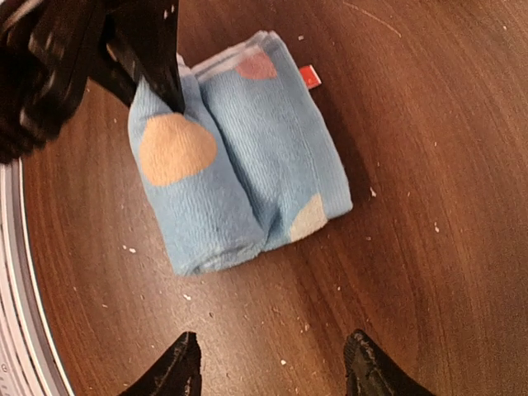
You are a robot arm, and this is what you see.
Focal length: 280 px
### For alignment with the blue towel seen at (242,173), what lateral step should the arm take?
1.5cm to the left

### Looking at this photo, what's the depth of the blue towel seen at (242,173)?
Roughly 14.6cm

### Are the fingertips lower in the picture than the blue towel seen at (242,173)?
Yes

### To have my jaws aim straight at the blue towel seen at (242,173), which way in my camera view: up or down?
Up

